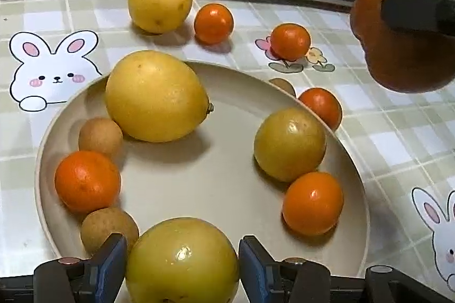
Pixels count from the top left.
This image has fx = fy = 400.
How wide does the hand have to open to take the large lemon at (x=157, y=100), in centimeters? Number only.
5.3
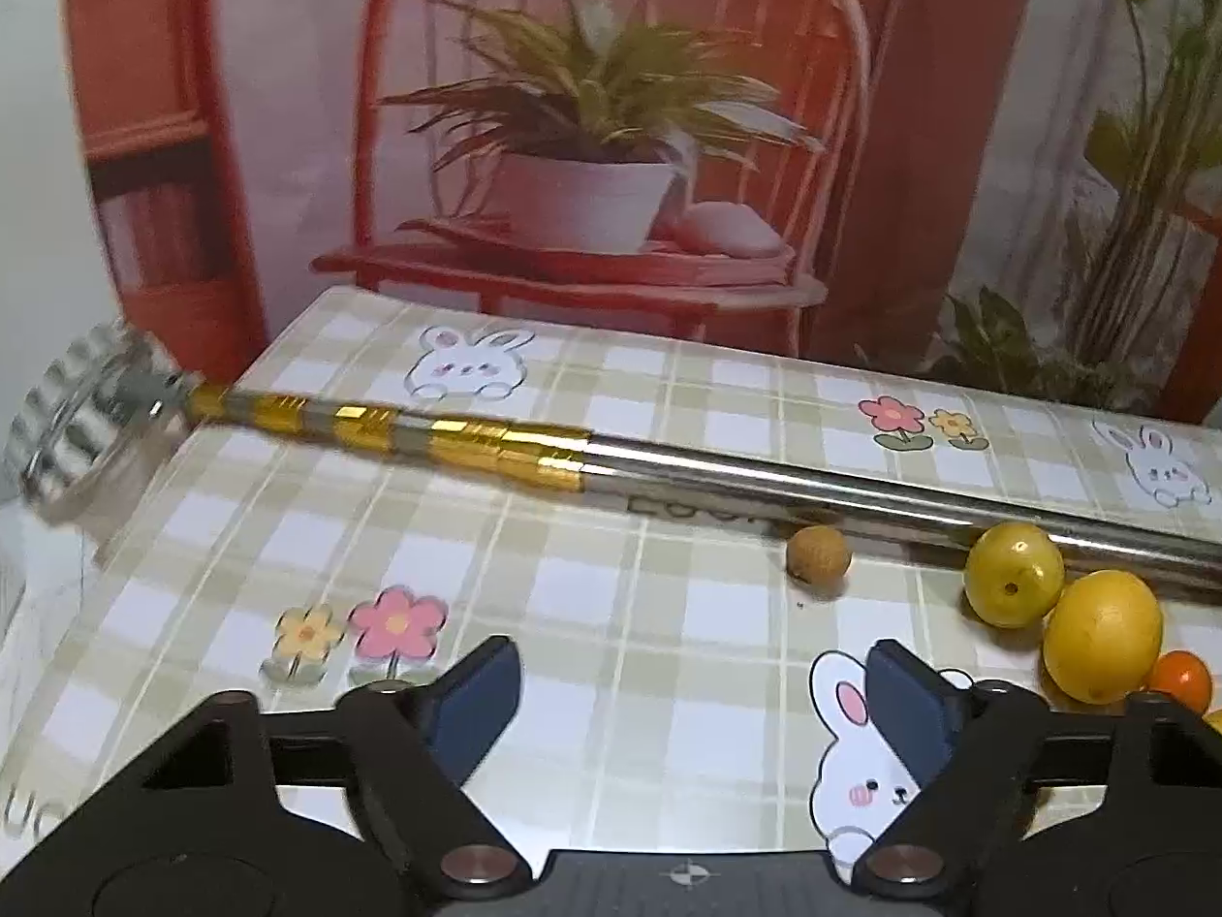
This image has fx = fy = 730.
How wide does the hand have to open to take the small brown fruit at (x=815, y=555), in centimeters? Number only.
2.8
